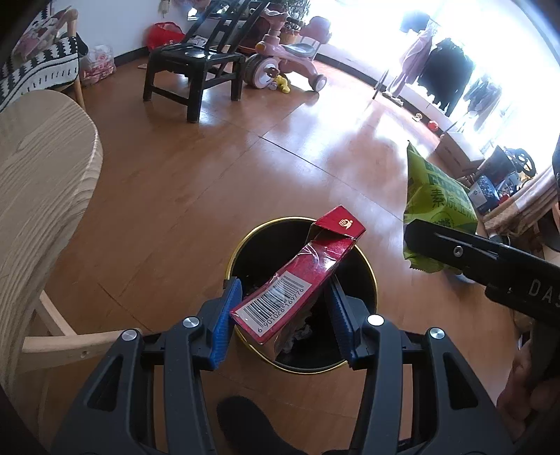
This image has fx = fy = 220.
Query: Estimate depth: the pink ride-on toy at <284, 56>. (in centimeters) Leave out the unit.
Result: 102.7
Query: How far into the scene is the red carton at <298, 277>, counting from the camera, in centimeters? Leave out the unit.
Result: 10.6
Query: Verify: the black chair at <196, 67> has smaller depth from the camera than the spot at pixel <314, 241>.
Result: nope
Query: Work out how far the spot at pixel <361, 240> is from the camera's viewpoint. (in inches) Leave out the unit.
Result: 28.6
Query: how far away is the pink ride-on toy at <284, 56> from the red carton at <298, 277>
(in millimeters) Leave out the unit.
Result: 1418
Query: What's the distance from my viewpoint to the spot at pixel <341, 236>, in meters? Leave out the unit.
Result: 0.122
